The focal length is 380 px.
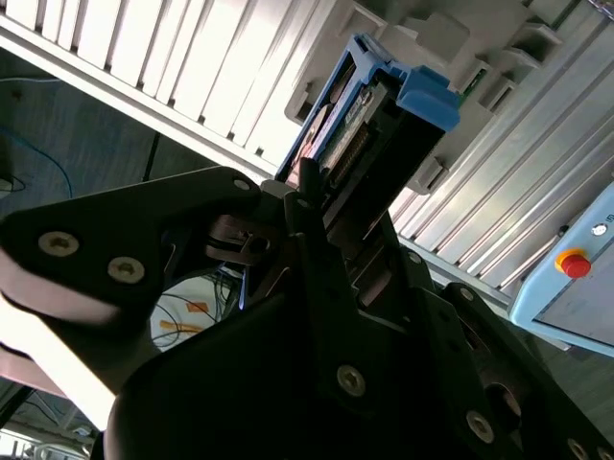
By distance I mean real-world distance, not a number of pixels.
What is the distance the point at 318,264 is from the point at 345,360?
2.8cm

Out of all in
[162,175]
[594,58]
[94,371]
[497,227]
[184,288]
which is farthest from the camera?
[184,288]

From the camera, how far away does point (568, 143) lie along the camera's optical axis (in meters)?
0.440

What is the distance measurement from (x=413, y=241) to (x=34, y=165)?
1547mm

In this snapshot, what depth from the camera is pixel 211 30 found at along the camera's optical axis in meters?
0.410

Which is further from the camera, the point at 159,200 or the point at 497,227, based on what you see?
the point at 497,227

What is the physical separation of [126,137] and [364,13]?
123.8cm

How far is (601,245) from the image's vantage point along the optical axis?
18.12 inches

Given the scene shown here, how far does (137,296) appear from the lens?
0.069m

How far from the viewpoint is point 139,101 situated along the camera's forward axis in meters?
0.456

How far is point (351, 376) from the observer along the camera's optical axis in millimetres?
70

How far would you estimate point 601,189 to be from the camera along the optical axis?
0.463 m

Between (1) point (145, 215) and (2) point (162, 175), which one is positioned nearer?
(1) point (145, 215)

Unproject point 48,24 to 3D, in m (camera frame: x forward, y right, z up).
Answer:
(0.418, -0.287, 0.227)

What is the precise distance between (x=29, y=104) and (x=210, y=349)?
165.6cm

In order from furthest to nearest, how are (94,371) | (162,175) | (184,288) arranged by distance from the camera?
(184,288) > (162,175) > (94,371)

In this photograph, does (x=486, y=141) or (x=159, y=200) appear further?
(x=486, y=141)

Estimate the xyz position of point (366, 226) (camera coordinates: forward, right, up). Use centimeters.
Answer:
(14.4, 2.3, 0.1)

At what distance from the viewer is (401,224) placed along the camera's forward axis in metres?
0.514

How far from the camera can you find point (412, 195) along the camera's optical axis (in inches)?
19.29

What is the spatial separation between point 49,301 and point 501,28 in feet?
1.473

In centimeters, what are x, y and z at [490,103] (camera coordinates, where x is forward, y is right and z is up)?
(39.6, 19.4, 13.2)

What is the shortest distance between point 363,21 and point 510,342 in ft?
1.178
